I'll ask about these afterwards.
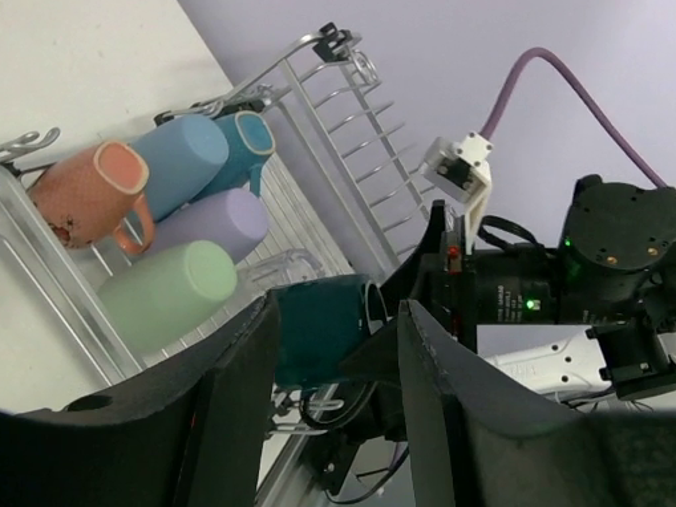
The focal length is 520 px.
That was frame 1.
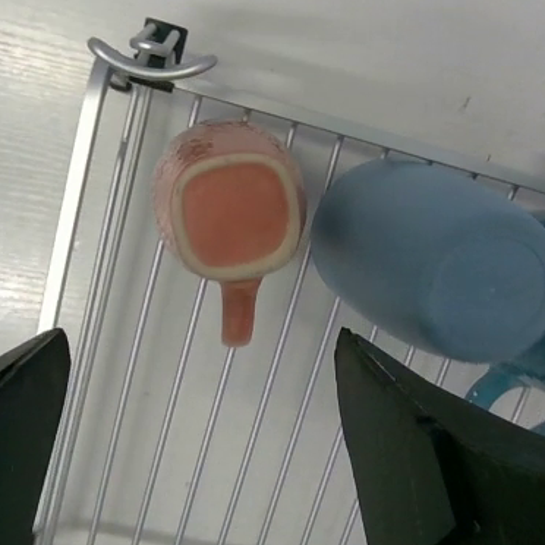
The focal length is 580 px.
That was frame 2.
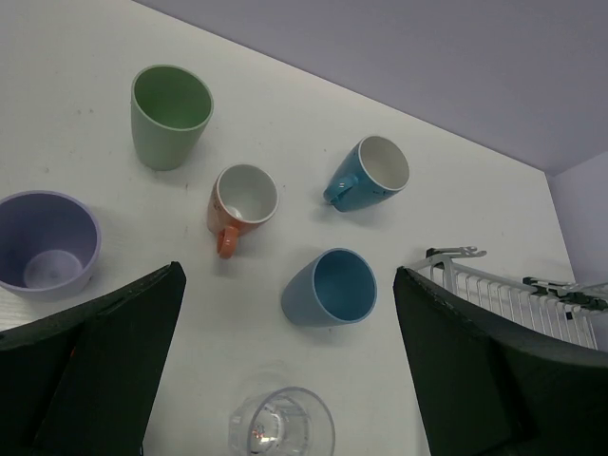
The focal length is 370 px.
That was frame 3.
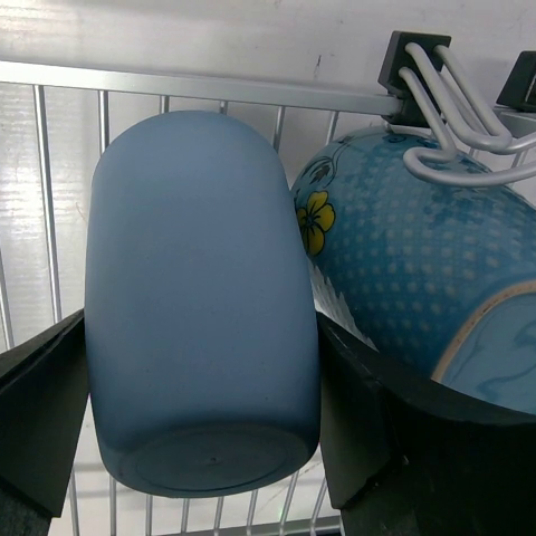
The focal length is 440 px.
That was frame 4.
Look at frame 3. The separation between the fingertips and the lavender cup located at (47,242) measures 30.3 centimetres.
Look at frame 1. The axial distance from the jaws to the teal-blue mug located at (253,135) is 34.3 centimetres.
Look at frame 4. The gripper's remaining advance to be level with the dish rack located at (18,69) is 5.4 centimetres.
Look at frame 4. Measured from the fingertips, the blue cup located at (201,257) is 4.6 centimetres away.
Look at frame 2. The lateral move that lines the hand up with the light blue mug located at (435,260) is 7.6 centimetres to the right.
